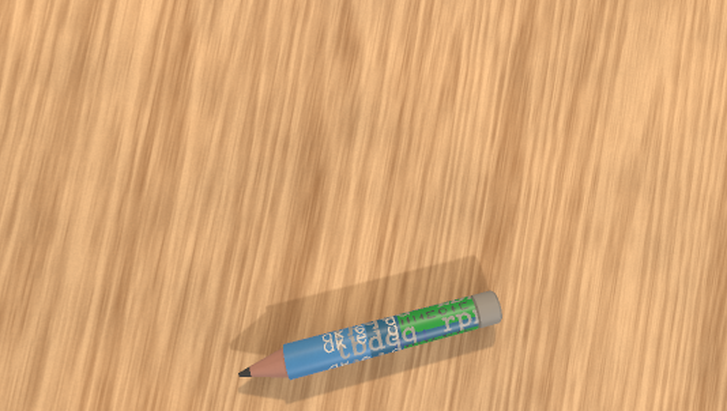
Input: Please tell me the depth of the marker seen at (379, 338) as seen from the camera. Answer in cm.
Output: approximately 22.7 cm
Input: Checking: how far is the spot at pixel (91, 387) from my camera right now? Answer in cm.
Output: approximately 23.4 cm
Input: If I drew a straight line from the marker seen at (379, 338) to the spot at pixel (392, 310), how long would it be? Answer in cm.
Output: approximately 1.7 cm
